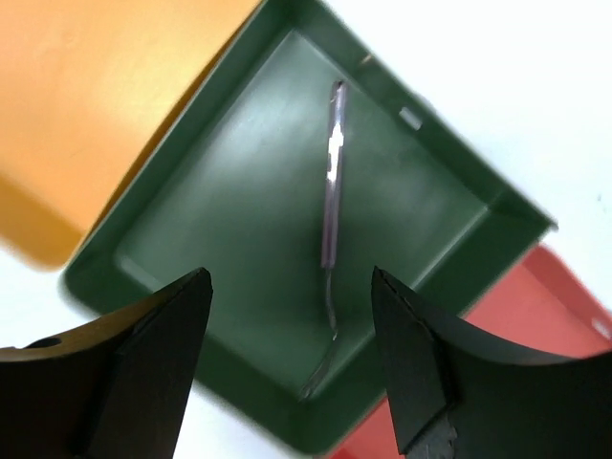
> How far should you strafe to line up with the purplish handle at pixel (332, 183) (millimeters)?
For the purplish handle at pixel (332, 183): 22 millimeters right.
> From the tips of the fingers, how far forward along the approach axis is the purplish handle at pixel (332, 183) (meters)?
Something like 0.098 meters.
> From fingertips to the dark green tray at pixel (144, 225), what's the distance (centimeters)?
The gap is 14.4 centimeters.
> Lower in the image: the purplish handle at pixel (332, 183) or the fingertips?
The fingertips are lower in the image.
